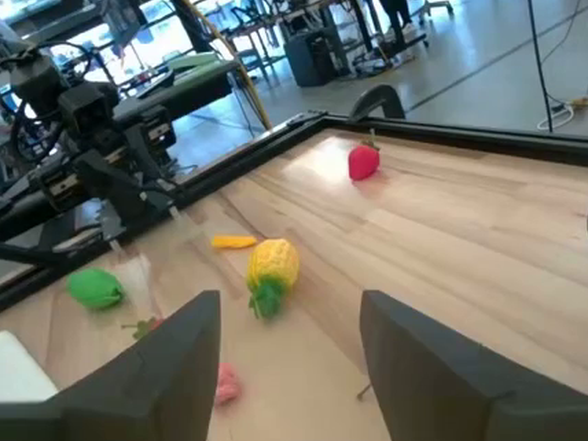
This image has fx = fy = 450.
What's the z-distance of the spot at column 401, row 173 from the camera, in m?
Approx. 0.539 m.
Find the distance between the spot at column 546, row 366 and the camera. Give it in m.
Approx. 0.264 m.
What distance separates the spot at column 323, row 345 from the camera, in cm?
Approx. 33.8 cm.
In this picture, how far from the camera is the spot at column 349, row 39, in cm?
Approx. 473.2 cm.
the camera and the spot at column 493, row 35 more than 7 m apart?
No.
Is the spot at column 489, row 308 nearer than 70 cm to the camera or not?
Yes.
